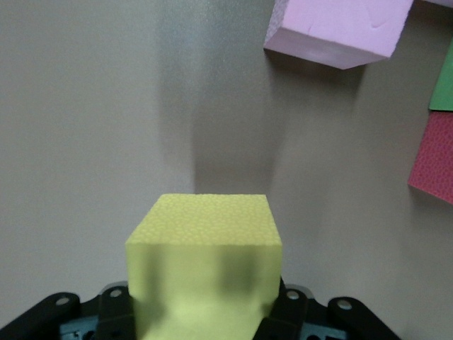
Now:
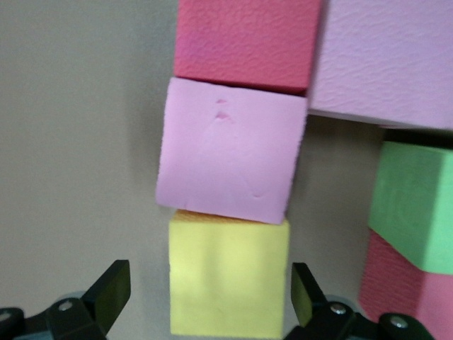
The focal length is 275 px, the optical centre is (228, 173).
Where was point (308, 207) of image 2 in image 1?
[379, 86]
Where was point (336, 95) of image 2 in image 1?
out of view
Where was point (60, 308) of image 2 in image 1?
on the gripper
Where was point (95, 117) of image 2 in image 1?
out of view
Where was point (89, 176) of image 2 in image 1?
[178, 37]
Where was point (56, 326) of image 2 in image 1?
on the gripper
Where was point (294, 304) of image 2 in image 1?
on the gripper
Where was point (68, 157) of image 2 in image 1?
[159, 15]
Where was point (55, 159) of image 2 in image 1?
[146, 15]
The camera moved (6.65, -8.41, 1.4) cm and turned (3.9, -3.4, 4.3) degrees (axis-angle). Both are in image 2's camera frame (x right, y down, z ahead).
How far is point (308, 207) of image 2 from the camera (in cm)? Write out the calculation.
Match in image 1: (379, 86)
Lens distortion: small
Corrected for the turn = (379, 86) rotated by (-3.9, 3.4, -4.3) degrees = (391, 92)
Parallax in y = 92 - 207 = -115 px
Pixels from centre = 92 - 173 = -81 px
Depth = (focal length * move down - pixels from centre * move ahead) / parallax = (275 * (-8.41) - (-81) * 1.4) / (-115) = (-2312.75 - (-113.4)) / (-115) = -2199.35 / (-115) = 19.1 cm
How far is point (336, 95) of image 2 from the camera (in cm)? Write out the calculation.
Match in image 1: out of view, so can't triangulate
Depth by eye: about 11.9 cm
